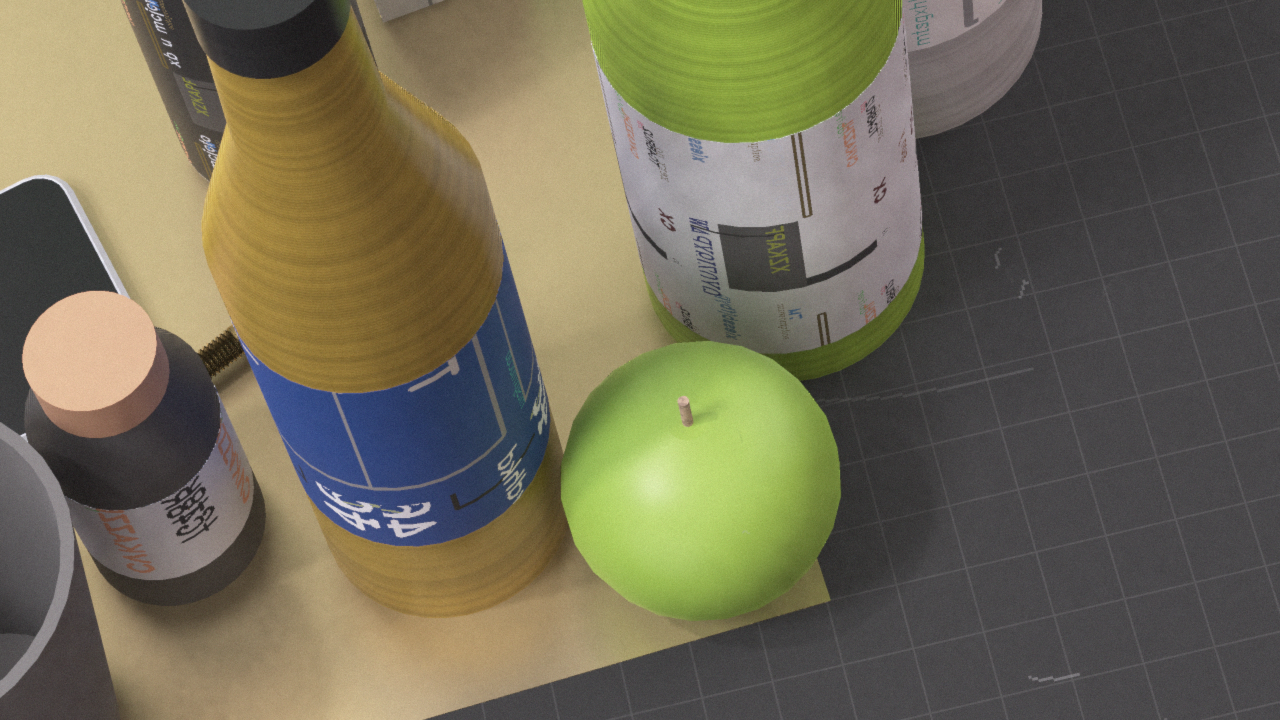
- Estimate depth: the bottle seen at (377,312). A rough figure will do. Tell me briefly.
- Roughly 76 centimetres.
- The point at (797,555) — depth? A rough figure will do. Answer in a sentence.
- I'd estimate 85 centimetres.
- distance from camera to the point at (915,87)? A rough figure will do. Answer in a sentence.
- The camera is 92 centimetres from the point at (915,87).
- Checking: how far is the point at (370,519) from my camera right now? A rough figure will do. Answer in a sentence.
- I'd estimate 84 centimetres.
- how far is the bottle seen at (377,312) from the point at (1154,437) in real life
A rough figure will do. Tell me briefly.
- About 22 centimetres, straight-line.
